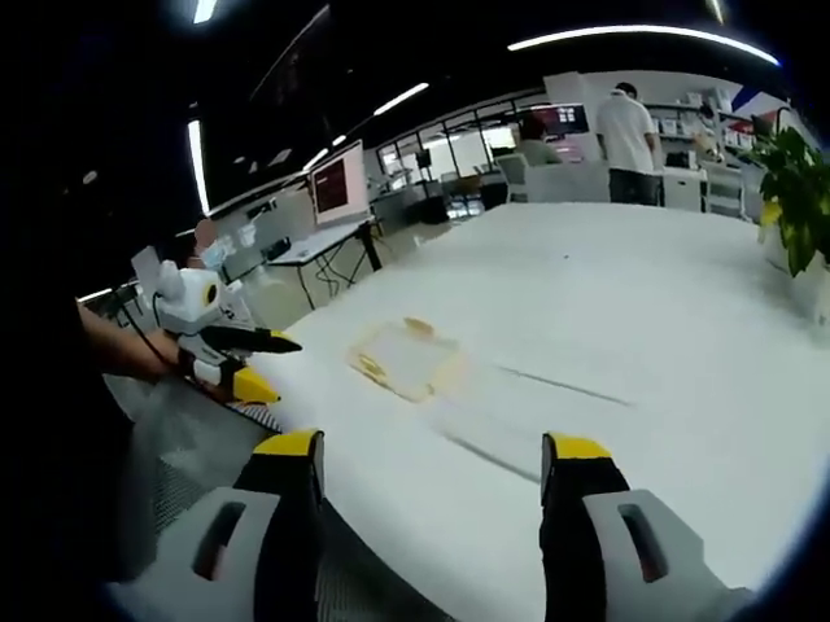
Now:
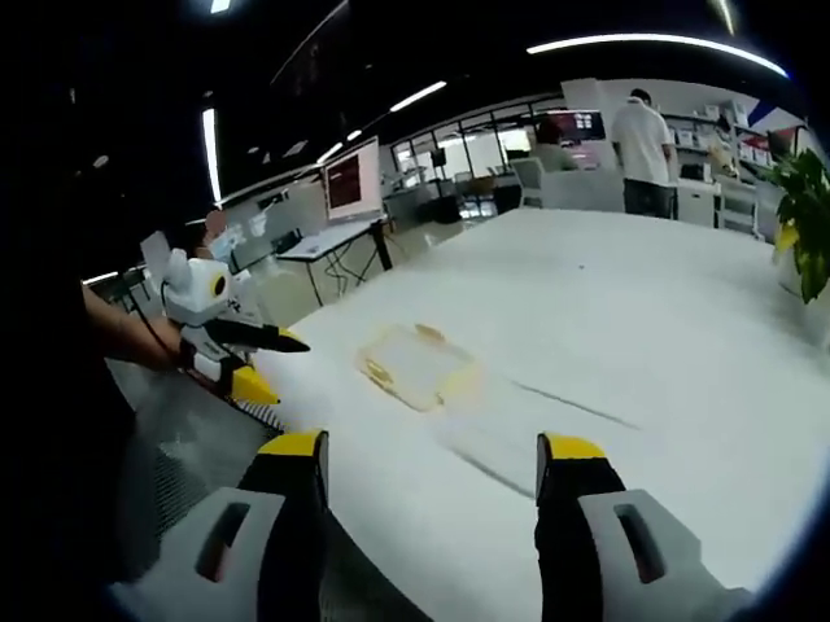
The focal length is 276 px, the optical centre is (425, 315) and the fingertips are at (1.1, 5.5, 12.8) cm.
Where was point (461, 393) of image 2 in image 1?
[452, 382]
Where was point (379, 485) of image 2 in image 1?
[375, 475]
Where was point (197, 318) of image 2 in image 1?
[192, 326]
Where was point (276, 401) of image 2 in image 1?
[276, 398]
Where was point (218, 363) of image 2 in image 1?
[217, 367]
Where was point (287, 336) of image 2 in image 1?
[279, 337]
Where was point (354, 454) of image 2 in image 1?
[349, 447]
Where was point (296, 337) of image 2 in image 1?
[288, 338]
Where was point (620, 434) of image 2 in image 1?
[612, 412]
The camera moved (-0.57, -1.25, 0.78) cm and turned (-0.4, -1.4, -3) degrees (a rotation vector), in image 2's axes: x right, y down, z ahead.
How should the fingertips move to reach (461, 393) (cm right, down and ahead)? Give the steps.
Same point in image 1: (452, 382)
Lens distortion: too large to triangulate
Estimated depth ≈ 31.4 cm
Right of the camera ≈ 4.3 cm
Down from the camera ≈ 9.2 cm
Offset = (right, down, depth) - fingertips = (4.3, 9.2, 31.4) - (1.1, 5.5, 12.8) = (3.2, 3.7, 18.6) cm
Is that point where the fingertips would close? no
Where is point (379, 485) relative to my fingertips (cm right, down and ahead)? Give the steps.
Same point in image 1: (375, 475)
Lens distortion: too large to triangulate
Estimated depth ≈ 22.8 cm
Right of the camera ≈ -4.4 cm
Down from the camera ≈ 16.5 cm
Offset = (right, down, depth) - fingertips = (-4.4, 16.5, 22.8) - (1.1, 5.5, 12.8) = (-5.5, 11.0, 10.0) cm
Is that point where the fingertips would close? no
